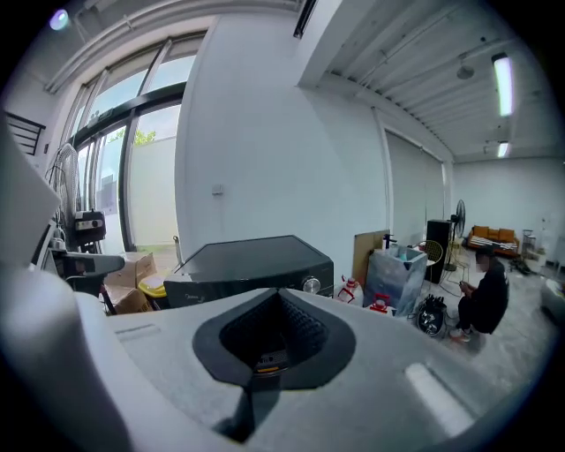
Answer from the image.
Prompt: Camera distance of the machine at (251, 260)?
(a) 123.7 cm
(b) 77.2 cm
(c) 30.1 cm
(d) 48.2 cm
Response: d

Prompt: From this vantage point, how far off is the round knob at (312, 285)?
(a) 61.0 cm
(b) 38.2 cm
Response: b

Prompt: Could you work out the distance between the round knob at (312, 285) and the machine at (251, 260)?
(a) 23.4 cm
(b) 80.1 cm
(c) 53.2 cm
(d) 35.3 cm
Response: a

